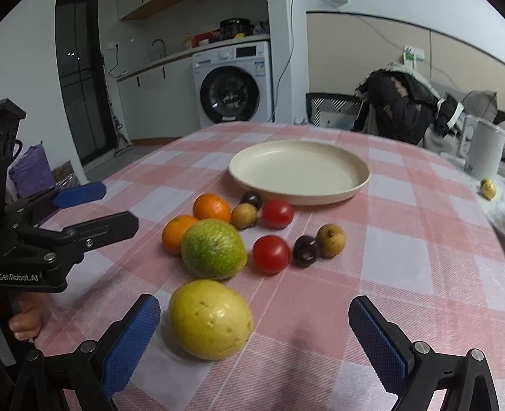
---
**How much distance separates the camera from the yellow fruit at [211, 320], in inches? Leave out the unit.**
4.1

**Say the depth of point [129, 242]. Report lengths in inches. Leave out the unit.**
9.2

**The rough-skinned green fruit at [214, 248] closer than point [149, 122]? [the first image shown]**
yes

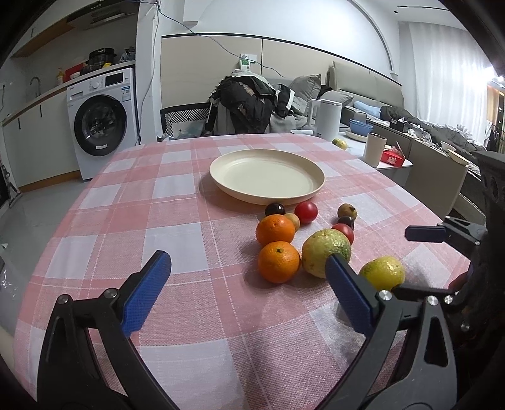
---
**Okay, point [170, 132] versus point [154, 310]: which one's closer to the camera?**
point [154, 310]

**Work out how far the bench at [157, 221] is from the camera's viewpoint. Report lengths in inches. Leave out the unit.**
11.3

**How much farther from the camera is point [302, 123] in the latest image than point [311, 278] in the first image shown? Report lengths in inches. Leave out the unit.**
58.6

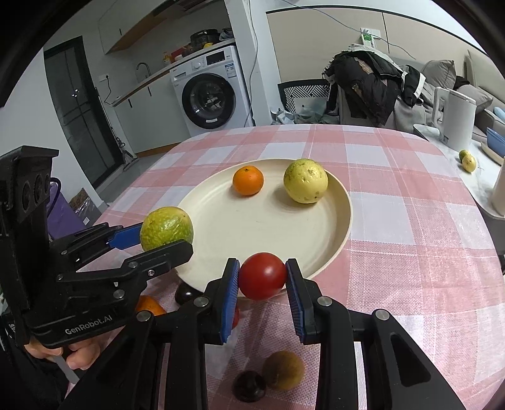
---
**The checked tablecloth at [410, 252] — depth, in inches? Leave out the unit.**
5.7

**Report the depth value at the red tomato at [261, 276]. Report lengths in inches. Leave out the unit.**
4.3

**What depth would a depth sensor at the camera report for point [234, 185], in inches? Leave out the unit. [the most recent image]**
9.5

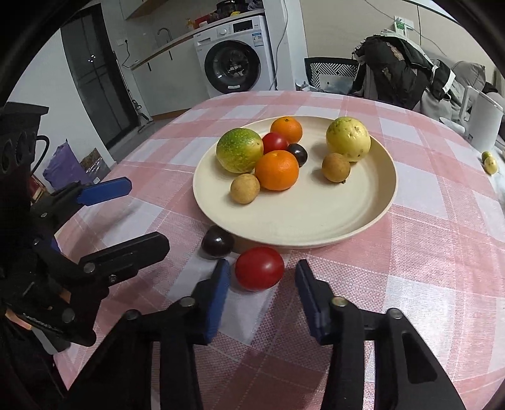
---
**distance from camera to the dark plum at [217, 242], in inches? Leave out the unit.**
5.3

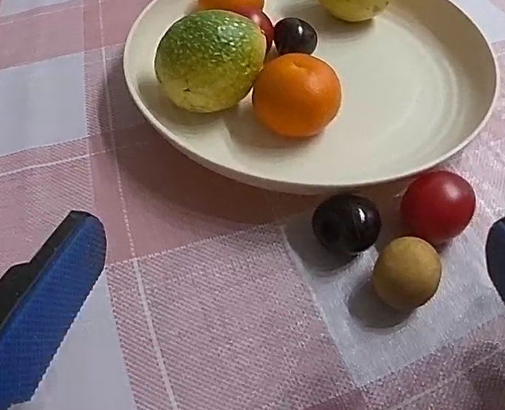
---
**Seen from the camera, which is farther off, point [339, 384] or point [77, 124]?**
point [77, 124]

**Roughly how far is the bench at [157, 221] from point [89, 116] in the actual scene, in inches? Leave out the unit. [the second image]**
66.5

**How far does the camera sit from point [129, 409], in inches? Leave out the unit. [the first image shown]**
3.4

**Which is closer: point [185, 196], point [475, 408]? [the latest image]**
point [475, 408]

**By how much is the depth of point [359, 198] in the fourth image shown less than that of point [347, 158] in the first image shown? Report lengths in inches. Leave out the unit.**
7.3

